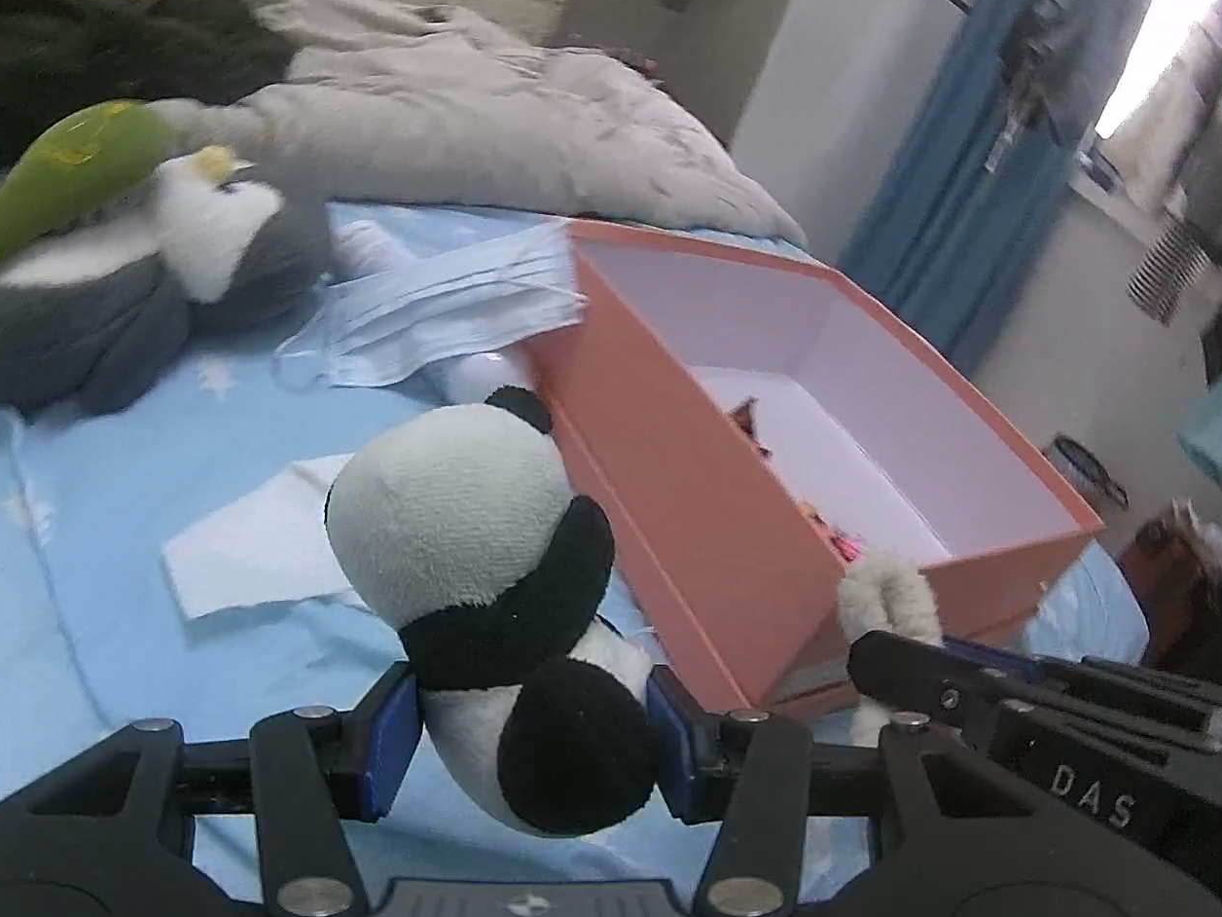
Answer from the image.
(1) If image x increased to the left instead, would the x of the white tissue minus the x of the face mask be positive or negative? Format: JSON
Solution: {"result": "positive"}
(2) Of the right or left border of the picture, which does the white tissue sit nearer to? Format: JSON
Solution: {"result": "left"}
